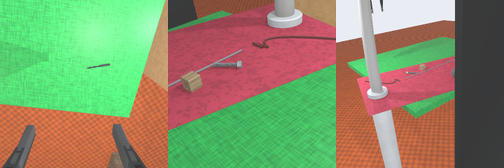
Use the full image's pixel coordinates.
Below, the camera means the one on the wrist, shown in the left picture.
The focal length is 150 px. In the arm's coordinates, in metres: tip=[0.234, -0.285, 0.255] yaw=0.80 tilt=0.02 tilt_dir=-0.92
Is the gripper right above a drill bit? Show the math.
Drill bit: at (99, 66)
Spot straight below the gripper: (73, 53)
Gap right in the image ≈ 0.072 m
Gap up in the image ≈ -0.035 m
Image right, in the arm's axes = (cos(yaw), sin(yaw)) = (cos(0.80), sin(0.80)) = (0.697, 0.717)
Image up, in the arm's axes = (-sin(yaw), cos(yaw)) = (-0.717, 0.697)
Move = gap right × image right + gap up × image up = 0.072 × (0.697, 0.717) + (-0.035) × (-0.717, 0.697) = (0.075, 0.027) m
Goal = tip + move = (0.234, -0.285) + (0.075, 0.027) = (0.309, -0.258) m
Distance to move = √(0.075² + 0.027²) = 0.080 m
Lined up (within 0.02 m)? 0.080 ≥ 0.02, so no
